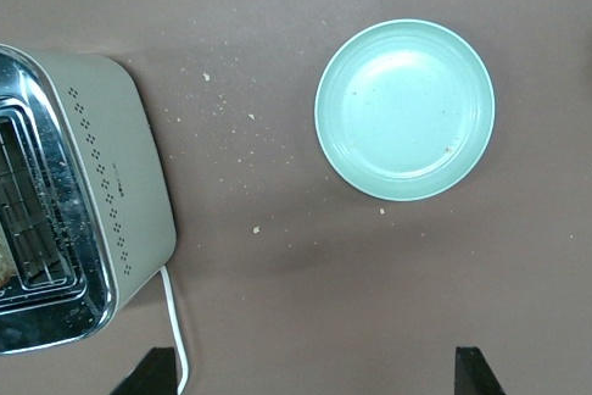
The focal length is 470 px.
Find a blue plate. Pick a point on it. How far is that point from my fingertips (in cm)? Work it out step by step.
Where the fingertips would meet: pixel (317, 356), depth ≈ 16.4 cm
Blue plate: pixel (405, 115), depth ≈ 53.8 cm
Ahead = object depth − fingertip depth = 53.8 − 16.4 = 37.4 cm
Right of the fingertips ≈ 7.6 cm
Down from the fingertips ≈ -13.4 cm
Straight-line distance = √(ahead² + right² + down²) = √(37.4² + 7.6² + (-13.4)²) = 40.4 cm
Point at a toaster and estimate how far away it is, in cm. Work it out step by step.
Position in the image: (63, 200)
Opposite edges: (64, 54), (64, 341)
Span in the image = 341 − 54 = 287 px
True span ≈ 24.3 cm
Distance = focal length × true span ÷ span in the image = 470 × 24.3 ÷ 287 = 39.8 cm
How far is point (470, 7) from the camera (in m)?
0.521
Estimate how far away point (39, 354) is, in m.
0.588
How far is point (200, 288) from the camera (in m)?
0.577
